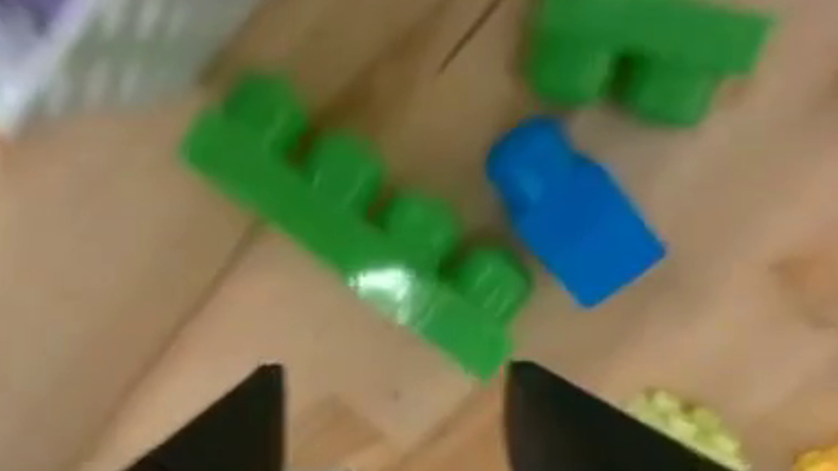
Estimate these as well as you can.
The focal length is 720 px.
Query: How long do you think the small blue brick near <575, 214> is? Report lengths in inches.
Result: 2.4 inches.
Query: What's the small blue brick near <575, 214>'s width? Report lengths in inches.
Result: 1.3 inches.
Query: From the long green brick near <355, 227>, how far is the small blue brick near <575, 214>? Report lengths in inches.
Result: 2.7 inches.
